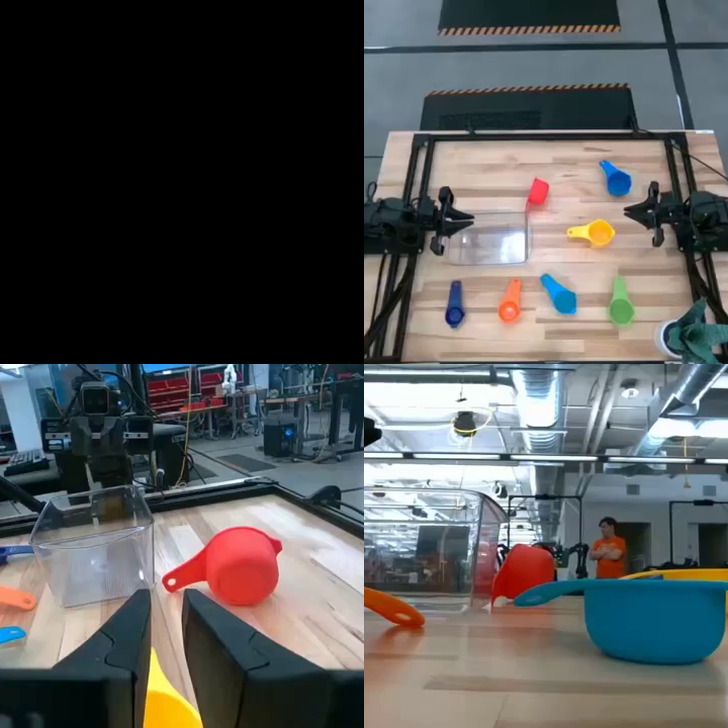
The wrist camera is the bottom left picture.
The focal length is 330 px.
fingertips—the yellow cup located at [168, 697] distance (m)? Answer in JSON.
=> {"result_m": 0.148}
